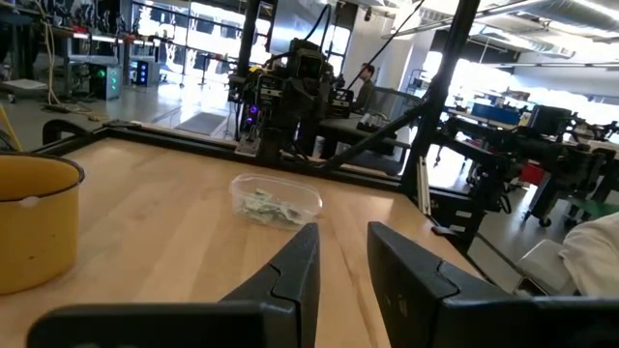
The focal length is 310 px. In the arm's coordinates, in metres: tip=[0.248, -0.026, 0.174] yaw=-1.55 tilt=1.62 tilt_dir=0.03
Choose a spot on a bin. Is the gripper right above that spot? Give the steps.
Bin: at (42, 179)
Going straight down, the gripper lands: below the image
Gap right in the image ≈ -0.267 m
Gap up in the image ≈ 0.202 m
Image right, in the arm's axes = (cos(yaw), sin(yaw)) = (cos(-1.55), sin(-1.55)) = (0.021, -1.000)
Image up, in the arm's axes = (-sin(yaw), cos(yaw)) = (1.000, 0.021)
Move = gap right * image right + gap up * image up = -0.267 * (0.021, -1.000) + 0.202 * (1.000, 0.021) = (0.196, 0.271) m
Target = tip + move = (0.248, -0.026) + (0.196, 0.271) = (0.444, 0.245) m
Length of the move = sqrt(0.196^2 + 0.271^2) = 0.334 m
Lined up (within 0.02 m)? 0.334 >= 0.02, so no
